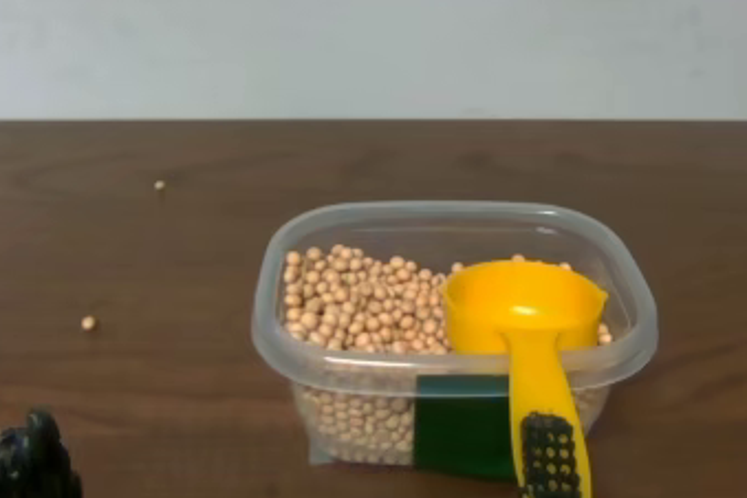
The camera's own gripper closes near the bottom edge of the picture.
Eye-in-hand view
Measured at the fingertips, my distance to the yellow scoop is 22.4 centimeters.
